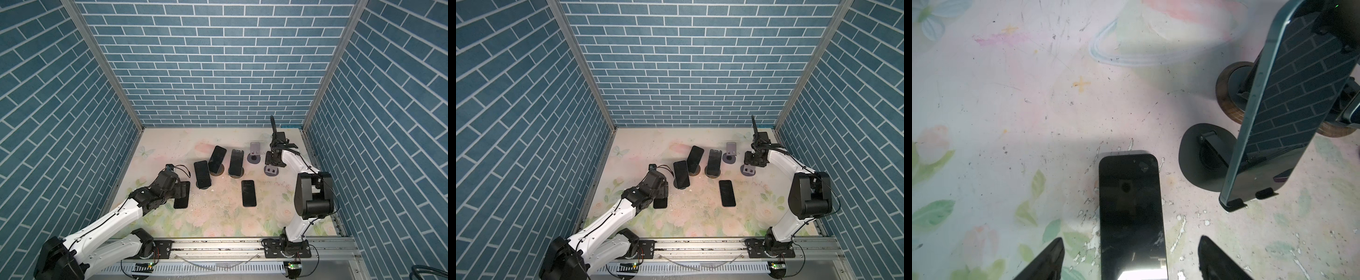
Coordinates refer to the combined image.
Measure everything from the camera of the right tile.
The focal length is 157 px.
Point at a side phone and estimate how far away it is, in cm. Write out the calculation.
Position in the image: (1130, 213)
Edge pixels: (1099, 218), (1162, 216)
Apparent size = sqrt((1162 - 1099)^2 + (218 - 216)^2) = 63 px
True size: about 7.2 cm
Distance from the camera = focal length * true size / apparent size = 157 * 7.2 / 63 = 17.9 cm
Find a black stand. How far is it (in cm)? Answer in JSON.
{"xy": [1191, 155], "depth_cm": 20.5}
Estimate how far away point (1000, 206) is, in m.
0.18
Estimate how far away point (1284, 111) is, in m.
0.10
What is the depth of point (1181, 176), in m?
0.20
